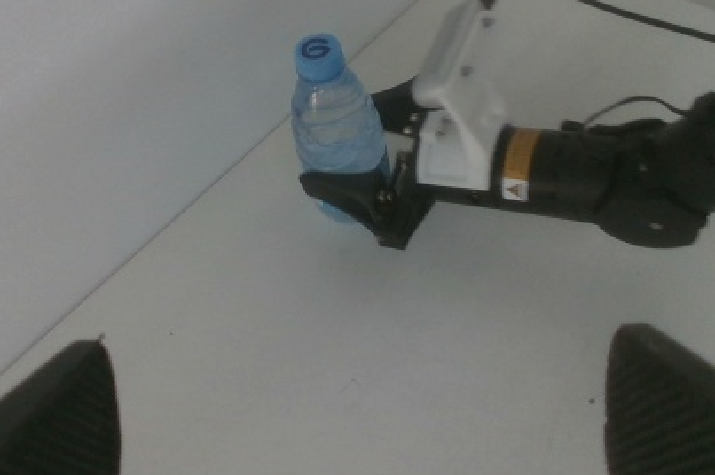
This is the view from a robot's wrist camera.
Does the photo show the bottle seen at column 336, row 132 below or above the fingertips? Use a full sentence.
In the photo, the bottle seen at column 336, row 132 is above the fingertips.
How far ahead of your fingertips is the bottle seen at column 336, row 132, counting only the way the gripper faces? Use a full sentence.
Along the gripper's pointing direction, the bottle seen at column 336, row 132 lies ahead of the fingertips by 0.423 m.
